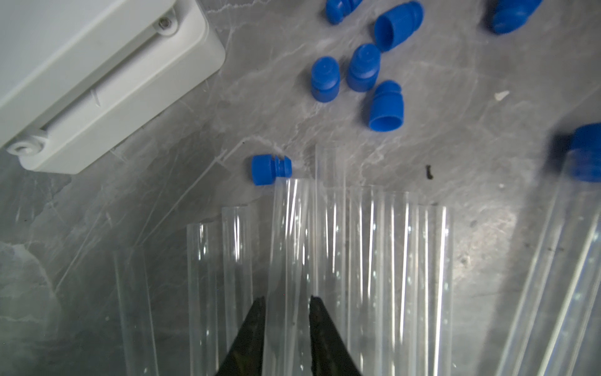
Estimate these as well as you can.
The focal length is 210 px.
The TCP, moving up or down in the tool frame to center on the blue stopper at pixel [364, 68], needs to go 9.1 centimeters up.
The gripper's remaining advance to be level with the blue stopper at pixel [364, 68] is 5.0 centimeters.
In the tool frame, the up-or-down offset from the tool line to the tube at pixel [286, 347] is 3.6 centimeters down.
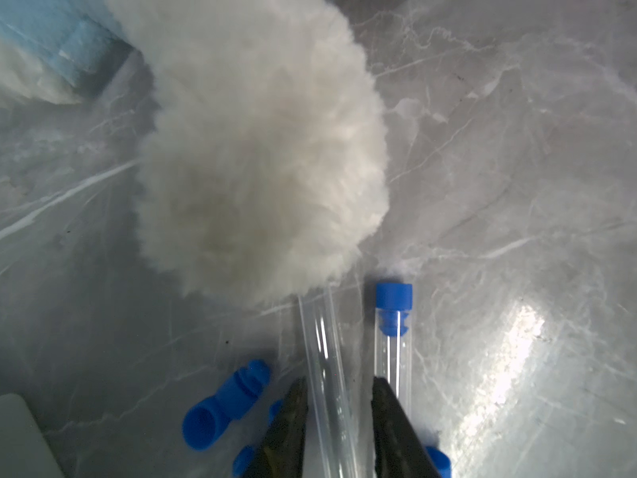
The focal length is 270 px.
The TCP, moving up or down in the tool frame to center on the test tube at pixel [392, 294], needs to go 1.8 centimeters up.
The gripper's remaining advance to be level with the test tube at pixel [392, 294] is 2.8 centimeters.
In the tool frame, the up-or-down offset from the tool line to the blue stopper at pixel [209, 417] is 2.0 centimeters down.
